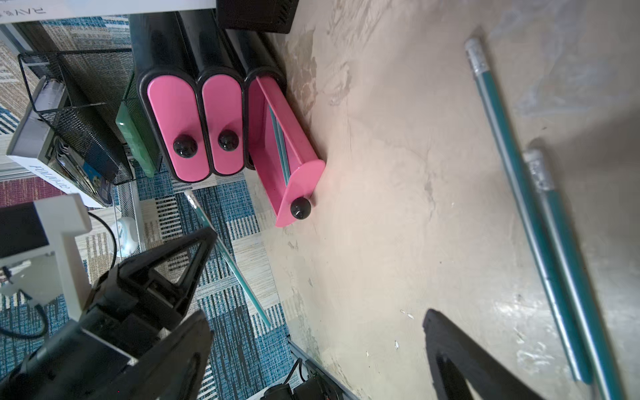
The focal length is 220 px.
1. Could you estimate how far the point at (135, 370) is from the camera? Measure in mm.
65 millimeters
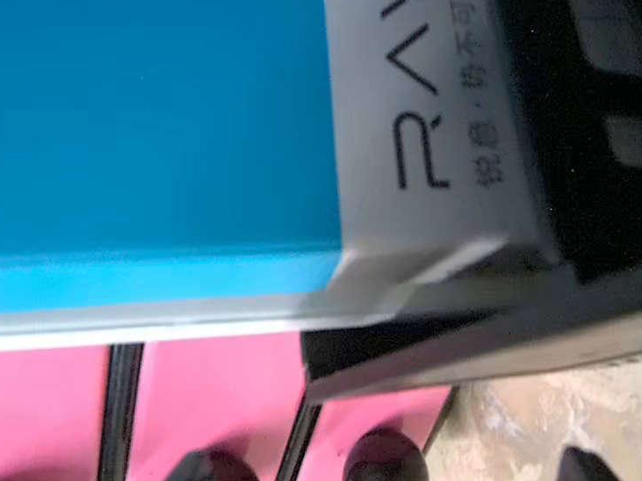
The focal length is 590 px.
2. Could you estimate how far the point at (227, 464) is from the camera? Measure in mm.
195 millimeters
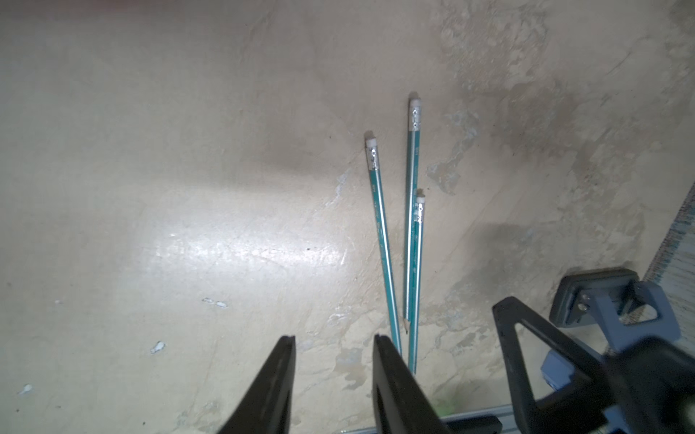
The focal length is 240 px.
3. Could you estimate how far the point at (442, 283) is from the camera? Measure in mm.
212 millimeters
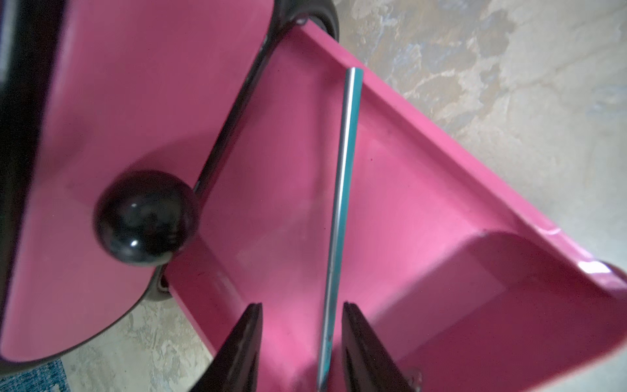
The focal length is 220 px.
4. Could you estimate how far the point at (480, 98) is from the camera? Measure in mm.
107 millimeters
